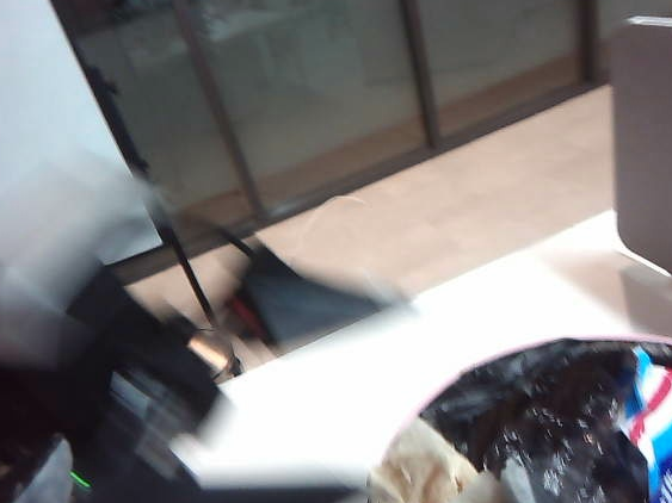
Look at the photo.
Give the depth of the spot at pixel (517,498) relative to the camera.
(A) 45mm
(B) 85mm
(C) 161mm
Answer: (B) 85mm
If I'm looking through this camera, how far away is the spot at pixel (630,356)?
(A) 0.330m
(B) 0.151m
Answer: (A) 0.330m
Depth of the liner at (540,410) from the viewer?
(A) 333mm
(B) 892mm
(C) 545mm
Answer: (A) 333mm
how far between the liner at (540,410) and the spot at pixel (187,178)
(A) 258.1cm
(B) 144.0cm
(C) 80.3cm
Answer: (A) 258.1cm
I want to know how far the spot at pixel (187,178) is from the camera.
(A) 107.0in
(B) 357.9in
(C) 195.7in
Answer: (A) 107.0in
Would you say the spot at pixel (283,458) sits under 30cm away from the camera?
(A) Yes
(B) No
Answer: (B) No
